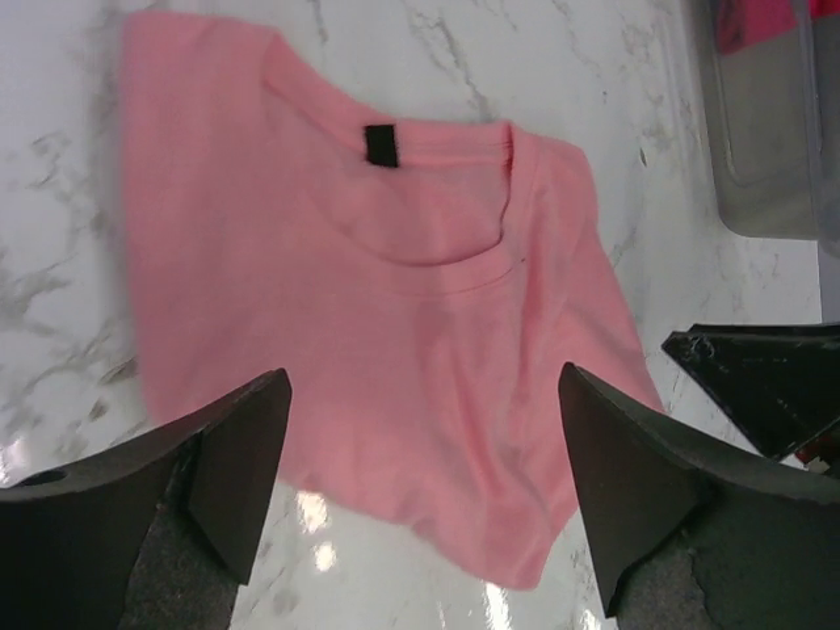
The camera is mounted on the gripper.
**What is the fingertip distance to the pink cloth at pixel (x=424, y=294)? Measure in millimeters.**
119 millimeters.

